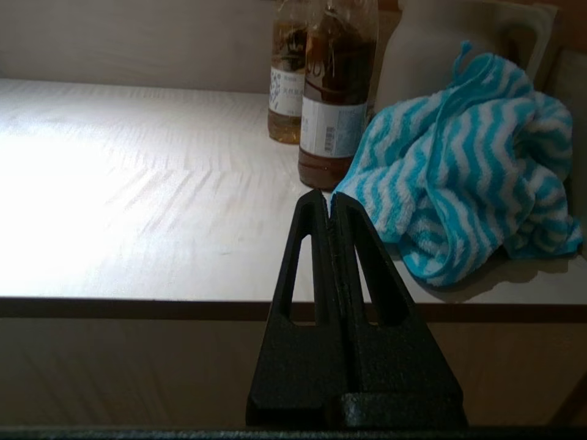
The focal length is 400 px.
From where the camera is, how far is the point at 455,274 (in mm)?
285

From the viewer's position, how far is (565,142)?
0.989 feet

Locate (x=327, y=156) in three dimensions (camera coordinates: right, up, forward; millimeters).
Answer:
(33, 63, 390)

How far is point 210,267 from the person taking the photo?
306 millimetres

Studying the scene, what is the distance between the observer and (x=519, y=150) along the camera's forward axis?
0.309 meters

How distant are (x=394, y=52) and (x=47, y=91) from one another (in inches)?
21.33

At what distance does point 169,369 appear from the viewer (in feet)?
0.998

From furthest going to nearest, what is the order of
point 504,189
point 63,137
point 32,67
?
point 32,67 → point 63,137 → point 504,189

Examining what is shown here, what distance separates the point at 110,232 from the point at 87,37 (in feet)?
1.581

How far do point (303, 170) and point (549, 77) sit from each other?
259 millimetres

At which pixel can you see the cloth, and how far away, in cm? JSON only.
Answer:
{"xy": [464, 165], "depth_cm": 28.1}

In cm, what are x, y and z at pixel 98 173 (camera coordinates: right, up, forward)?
(-20.8, 4.9, 42.0)

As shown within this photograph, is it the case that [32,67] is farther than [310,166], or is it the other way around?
[32,67]

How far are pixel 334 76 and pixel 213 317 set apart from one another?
231 mm

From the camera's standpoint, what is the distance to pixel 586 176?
338mm

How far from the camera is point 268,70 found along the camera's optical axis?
688mm

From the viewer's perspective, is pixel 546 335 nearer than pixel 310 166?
Yes

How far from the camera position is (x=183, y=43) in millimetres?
661
